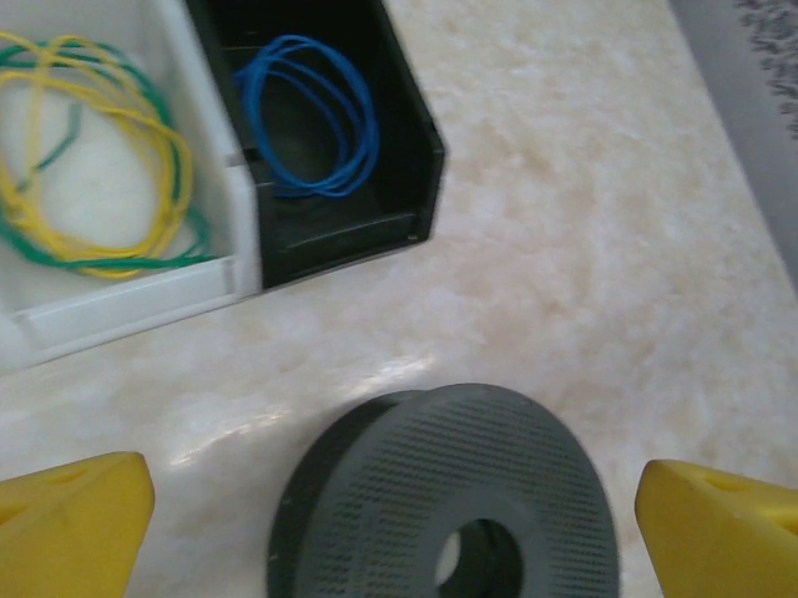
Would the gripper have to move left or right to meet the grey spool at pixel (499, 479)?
That's right.
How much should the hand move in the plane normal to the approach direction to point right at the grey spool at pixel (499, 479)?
Move 5.8 cm to the right and 13.4 cm down.
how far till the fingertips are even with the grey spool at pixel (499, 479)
Estimated 13.1 cm.
